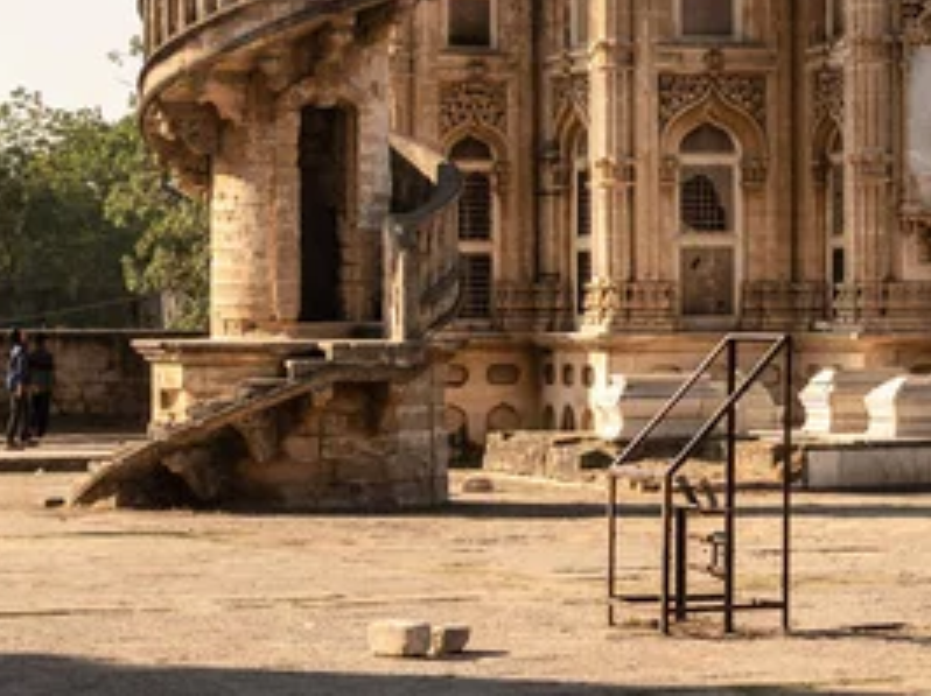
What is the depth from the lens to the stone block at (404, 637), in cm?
1609.4
